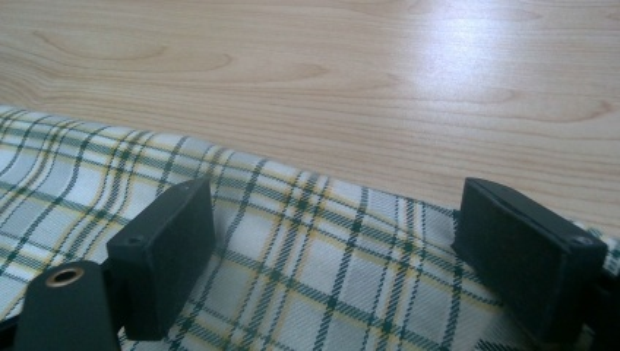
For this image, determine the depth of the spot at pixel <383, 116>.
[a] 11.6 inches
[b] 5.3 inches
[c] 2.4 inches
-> b
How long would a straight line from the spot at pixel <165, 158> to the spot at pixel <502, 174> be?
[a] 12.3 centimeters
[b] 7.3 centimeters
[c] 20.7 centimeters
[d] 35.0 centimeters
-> a
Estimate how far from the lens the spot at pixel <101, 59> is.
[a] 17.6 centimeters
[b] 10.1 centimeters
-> a
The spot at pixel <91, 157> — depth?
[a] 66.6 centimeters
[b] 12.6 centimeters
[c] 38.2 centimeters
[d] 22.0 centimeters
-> b
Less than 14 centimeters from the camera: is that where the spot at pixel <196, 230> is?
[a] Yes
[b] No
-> a
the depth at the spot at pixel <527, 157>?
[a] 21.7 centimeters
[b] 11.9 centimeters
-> b
